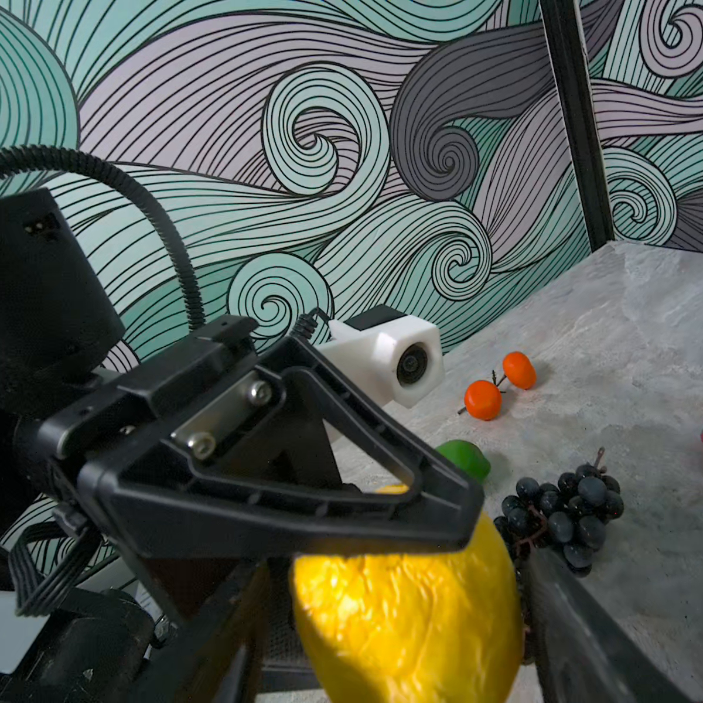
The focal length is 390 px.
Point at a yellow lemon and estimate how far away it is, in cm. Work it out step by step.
Position in the image: (409, 623)
Edges: (306, 652), (518, 601)
Apparent span = sqrt((518 - 306)^2 + (652 - 601)^2) = 218 px
Actual span ≈ 4.8 cm
Distance from the camera = focal length * actual span / apparent span = 390 * 4.8 / 218 = 8.6 cm
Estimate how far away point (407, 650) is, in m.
0.08
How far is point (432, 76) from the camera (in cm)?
54.2
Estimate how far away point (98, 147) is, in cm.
45.6
